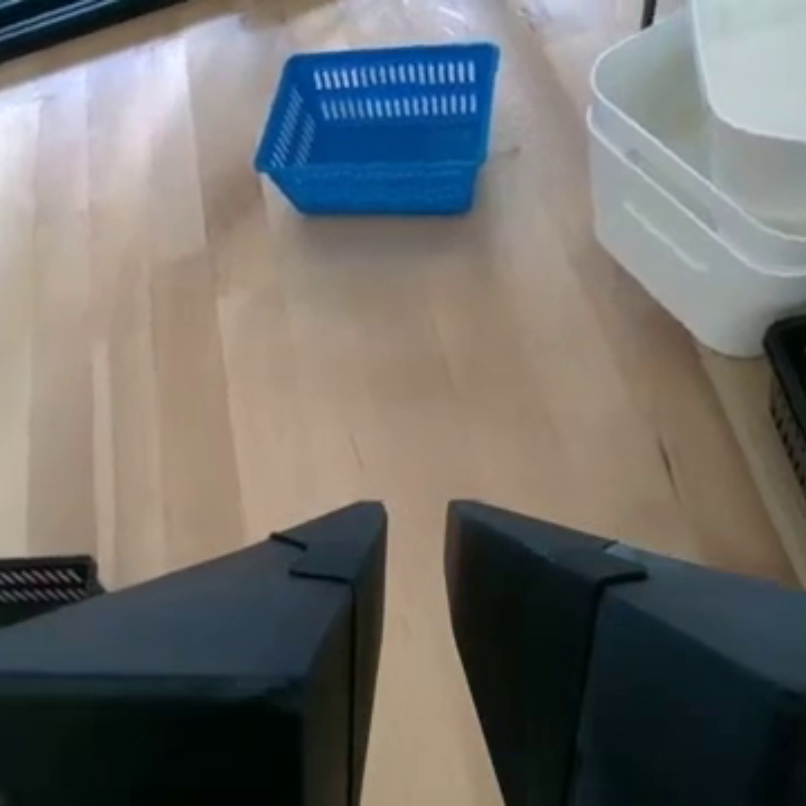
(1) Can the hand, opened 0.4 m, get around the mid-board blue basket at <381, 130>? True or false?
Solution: True.
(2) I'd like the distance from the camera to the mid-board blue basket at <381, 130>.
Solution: About 556 mm.
